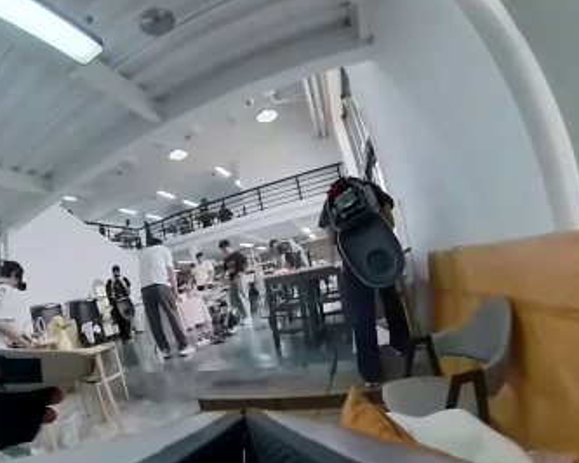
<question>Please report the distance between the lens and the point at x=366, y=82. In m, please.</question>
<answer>It's about 2.6 metres away.</answer>
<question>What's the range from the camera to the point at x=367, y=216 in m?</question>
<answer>Around 1.6 metres.</answer>
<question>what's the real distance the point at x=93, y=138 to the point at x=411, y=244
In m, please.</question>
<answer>Roughly 3.4 metres.</answer>
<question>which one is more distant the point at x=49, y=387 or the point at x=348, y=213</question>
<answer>My answer is the point at x=348, y=213.</answer>
